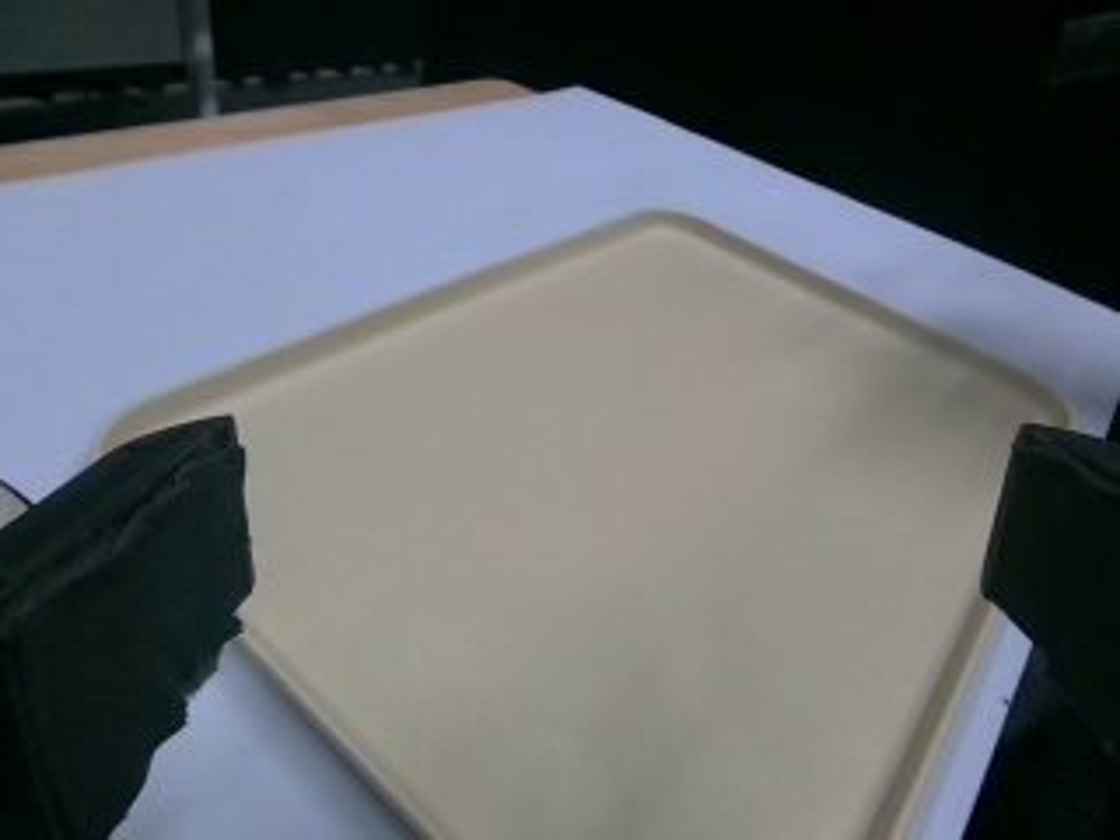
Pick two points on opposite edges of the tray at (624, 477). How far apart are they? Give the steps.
Real span ≈ 27.9 cm
Opposite edges: (206, 378), (958, 692)
Span in pixels = √((958 - 206)² + (692 - 378)²) = 815 px
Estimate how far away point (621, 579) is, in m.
0.255
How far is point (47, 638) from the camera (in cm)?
5.8
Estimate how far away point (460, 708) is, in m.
0.208
